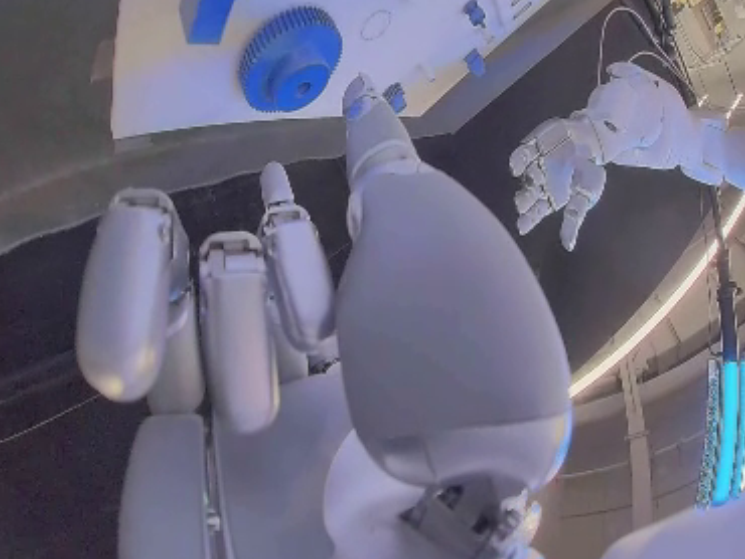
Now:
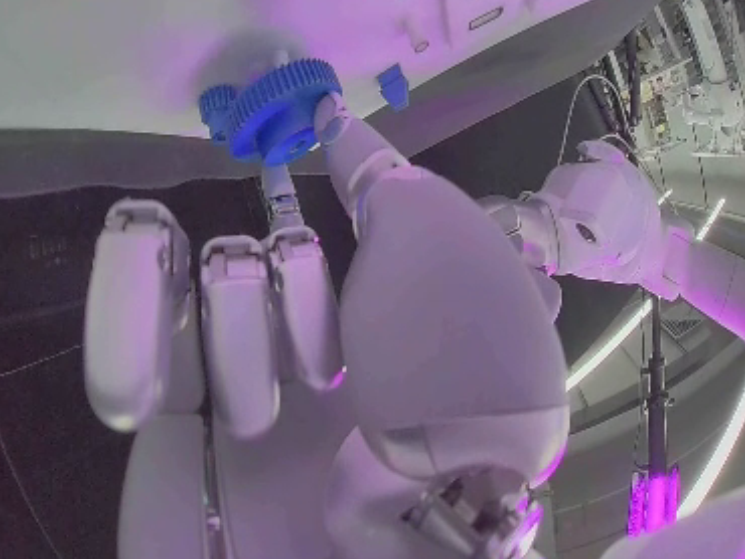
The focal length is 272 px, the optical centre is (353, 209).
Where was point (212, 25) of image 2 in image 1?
[401, 53]
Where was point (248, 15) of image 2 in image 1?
[415, 46]
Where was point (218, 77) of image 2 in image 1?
[394, 77]
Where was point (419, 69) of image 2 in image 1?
[487, 46]
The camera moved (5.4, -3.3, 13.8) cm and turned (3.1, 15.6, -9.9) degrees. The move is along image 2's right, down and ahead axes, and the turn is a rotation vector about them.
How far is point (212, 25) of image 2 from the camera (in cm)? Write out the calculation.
Same point in image 1: (401, 53)
Lens distortion: too large to triangulate
Depth: about 9.1 cm
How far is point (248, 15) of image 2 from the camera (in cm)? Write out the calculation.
Same point in image 1: (415, 46)
Lens distortion: too large to triangulate
Depth: about 9.6 cm
